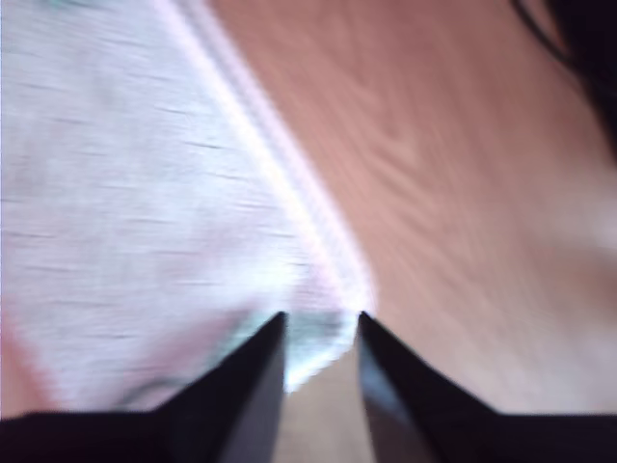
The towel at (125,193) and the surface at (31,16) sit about 8.9 cm from each other.
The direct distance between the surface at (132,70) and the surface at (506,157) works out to 21.8 cm.
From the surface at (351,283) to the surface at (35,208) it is 14.9 cm.
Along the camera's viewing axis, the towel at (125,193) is 19.8 cm out.
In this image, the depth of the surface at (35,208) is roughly 18.7 cm.
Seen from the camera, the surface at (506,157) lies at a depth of 27.3 cm.
